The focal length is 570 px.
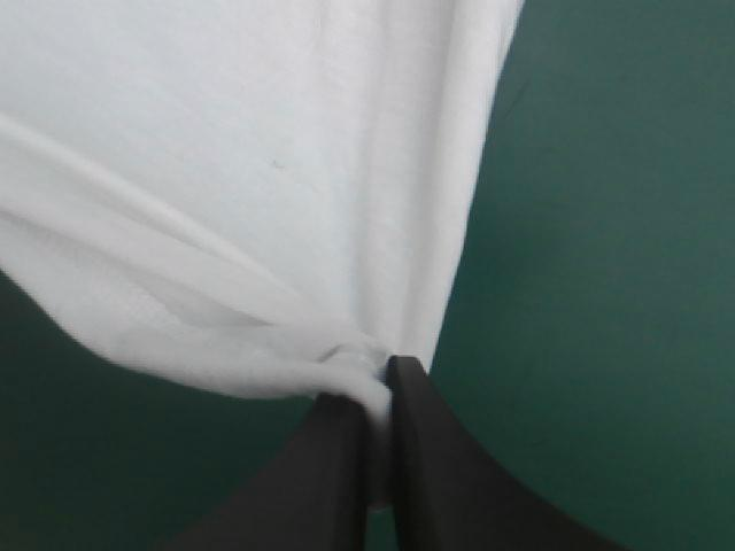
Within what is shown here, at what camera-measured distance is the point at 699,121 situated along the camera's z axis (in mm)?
216

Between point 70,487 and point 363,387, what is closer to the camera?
point 363,387

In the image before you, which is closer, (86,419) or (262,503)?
(262,503)

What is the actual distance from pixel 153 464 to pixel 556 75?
0.247 meters

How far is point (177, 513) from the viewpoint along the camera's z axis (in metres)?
0.272

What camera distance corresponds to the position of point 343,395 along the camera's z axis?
0.100 metres

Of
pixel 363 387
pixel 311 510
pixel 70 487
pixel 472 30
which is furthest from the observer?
pixel 70 487

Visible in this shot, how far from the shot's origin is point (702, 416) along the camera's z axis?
0.233 meters

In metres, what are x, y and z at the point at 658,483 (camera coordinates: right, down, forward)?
(0.122, 0.099, 0.240)

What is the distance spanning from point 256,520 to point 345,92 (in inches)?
7.47

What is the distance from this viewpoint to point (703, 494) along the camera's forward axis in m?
0.238

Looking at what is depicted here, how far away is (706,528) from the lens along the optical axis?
0.788ft

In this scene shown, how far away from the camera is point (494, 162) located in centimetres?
22.8

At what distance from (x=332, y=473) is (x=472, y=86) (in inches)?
6.91

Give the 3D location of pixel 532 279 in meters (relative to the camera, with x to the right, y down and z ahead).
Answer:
(0.068, 0.013, 0.233)

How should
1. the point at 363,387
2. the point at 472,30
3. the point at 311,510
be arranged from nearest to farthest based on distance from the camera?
1. the point at 311,510
2. the point at 363,387
3. the point at 472,30

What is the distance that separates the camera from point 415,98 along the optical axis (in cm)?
22.5

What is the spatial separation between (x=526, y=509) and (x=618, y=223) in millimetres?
182

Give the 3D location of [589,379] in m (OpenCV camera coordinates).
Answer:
(0.093, 0.054, 0.237)

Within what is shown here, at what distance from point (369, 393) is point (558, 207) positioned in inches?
5.97

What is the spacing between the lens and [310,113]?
0.761 feet

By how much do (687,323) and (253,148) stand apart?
7.41 inches

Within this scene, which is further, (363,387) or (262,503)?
(363,387)
